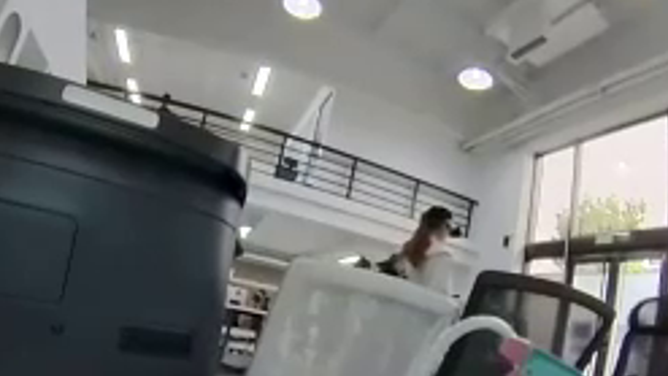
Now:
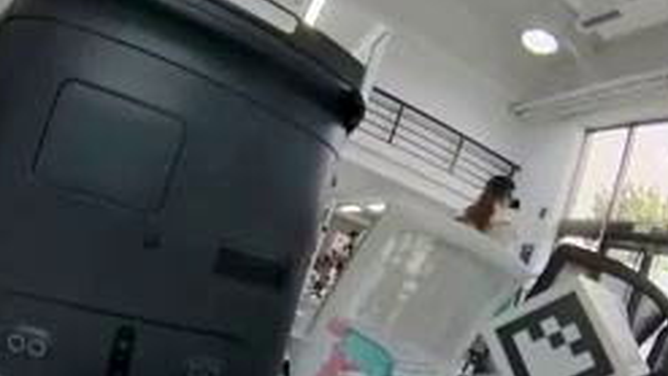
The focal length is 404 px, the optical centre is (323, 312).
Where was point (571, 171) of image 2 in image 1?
[527, 196]
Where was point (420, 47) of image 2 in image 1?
[364, 102]
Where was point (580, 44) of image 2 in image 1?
[514, 75]
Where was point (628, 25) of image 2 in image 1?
[557, 48]
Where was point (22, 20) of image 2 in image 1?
out of view
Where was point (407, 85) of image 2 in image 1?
[356, 140]
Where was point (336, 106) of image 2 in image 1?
[225, 186]
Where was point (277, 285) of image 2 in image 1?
[186, 355]
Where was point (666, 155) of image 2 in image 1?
[616, 164]
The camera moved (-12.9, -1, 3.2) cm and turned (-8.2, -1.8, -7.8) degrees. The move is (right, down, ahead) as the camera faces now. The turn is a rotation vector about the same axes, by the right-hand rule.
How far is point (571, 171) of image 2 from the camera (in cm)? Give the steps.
Same point in image 1: (527, 196)
Lens distortion: too large to triangulate
Depth by eye ≈ 587.1 cm
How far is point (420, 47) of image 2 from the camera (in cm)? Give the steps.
Same point in image 1: (364, 102)
Lens distortion: too large to triangulate
Depth by eye ≈ 569.6 cm
